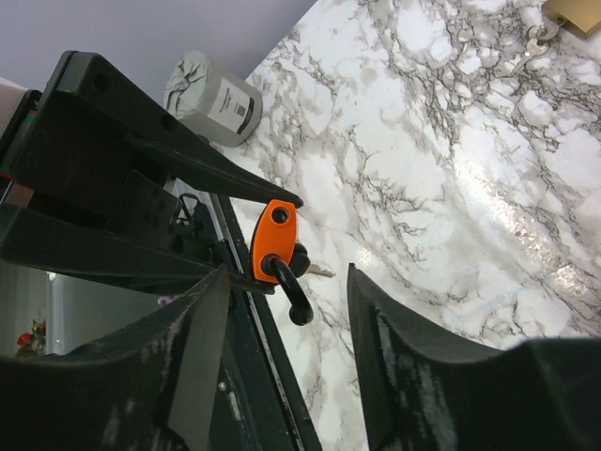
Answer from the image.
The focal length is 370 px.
The axial distance from the jaws to the small key located at (535, 49) is eleven inches.
The side-to-side move that centers the gripper on the small key located at (535, 49) is nine inches to the right.
